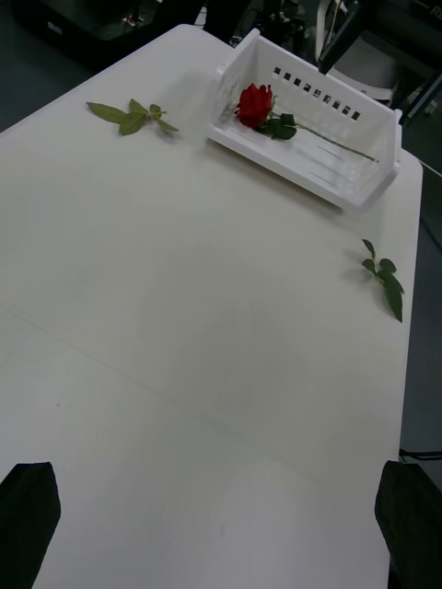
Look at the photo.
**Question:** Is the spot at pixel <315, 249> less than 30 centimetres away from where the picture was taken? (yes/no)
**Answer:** No.

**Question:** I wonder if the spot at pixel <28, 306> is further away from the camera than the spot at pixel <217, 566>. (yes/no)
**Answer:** Yes.

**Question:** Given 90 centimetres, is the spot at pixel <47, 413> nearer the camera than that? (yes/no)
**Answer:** Yes.

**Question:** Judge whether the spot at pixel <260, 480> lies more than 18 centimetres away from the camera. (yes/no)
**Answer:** Yes.

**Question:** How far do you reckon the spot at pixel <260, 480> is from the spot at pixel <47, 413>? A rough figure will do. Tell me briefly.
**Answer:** roughly 24 centimetres

